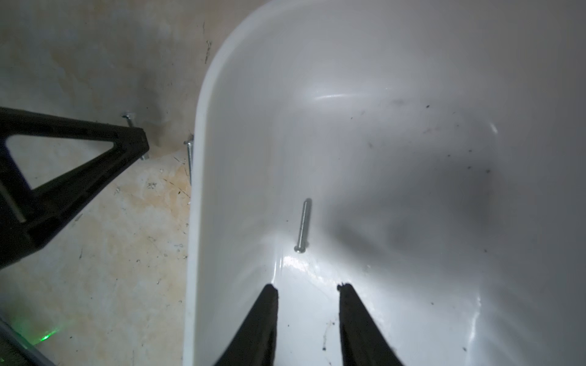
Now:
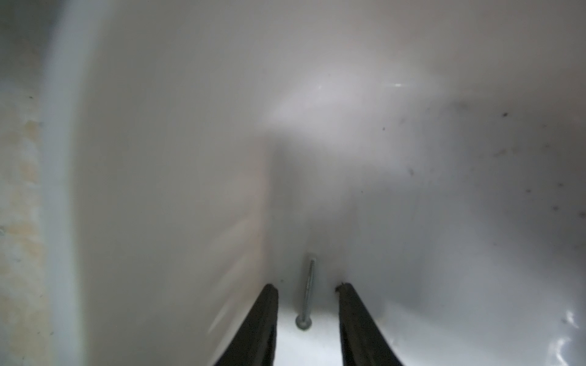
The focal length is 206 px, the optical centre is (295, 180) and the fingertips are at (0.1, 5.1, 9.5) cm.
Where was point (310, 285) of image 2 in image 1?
[304, 220]
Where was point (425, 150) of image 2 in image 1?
[378, 131]
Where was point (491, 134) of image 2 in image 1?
[420, 119]
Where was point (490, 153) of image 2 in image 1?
[421, 131]
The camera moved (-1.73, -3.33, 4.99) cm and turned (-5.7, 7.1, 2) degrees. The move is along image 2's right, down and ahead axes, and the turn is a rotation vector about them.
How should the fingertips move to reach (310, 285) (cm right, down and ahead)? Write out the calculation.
In image 1: (304, 220)
Lens distortion: small
Corrected for the turn = (304, 220) rotated by (5.7, -7.1, -2) degrees = (279, 199)
Parallax in y = 199 − 285 = -86 px
Pixels from centre = 199 − 180 = 19 px
Depth = (focal length × move down − pixels from centre × move ahead) / parallax = (206 × (-3.33) − 19 × 4.99) / (-86) = (-685.98 − 94.81) / (-86) = -780.79 / (-86) = 9.1 cm
Right of the camera ≈ 0.6 cm
Down from the camera ≈ 4.3 cm
Offset = (right, down, depth) − fingertips = (0.6, 4.3, 9.1) − (0.1, 5.1, 9.5) = (0.5, -0.8, -0.4) cm
Between the fingers? yes
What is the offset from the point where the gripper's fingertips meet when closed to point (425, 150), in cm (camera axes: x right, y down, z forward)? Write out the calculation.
In image 1: (378, 131)
Lens distortion: small
Corrected for the turn = (378, 131) rotated by (5.7, -7.1, -2) degrees = (349, 109)
Parallax in x = 349 − 425 = -76 px
Pixels from centre = 349 − 295 = 54 px
Depth = (focal length × move right − pixels from centre × move ahead) / parallax = (206 × (-1.73) − 54 × 4.99) / (-76) = (-356.38 − 269.46) / (-76) = -625.84 / (-76) = 8.2 cm
Right of the camera = (x − centre x) × depth / focal length = (425 − 295) × 8.2 / 206 = 5.2 cm
Down from the camera = (y − centre y) × depth / focal length = (150 − 180) × 8.2 / 206 = -1.2 cm
Offset = (right, down, depth) − fingertips = (5.2, -1.2, 8.2) − (0.1, 5.1, 9.5) = (5.1, -6.3, -1.3) cm
Between the fingers? no
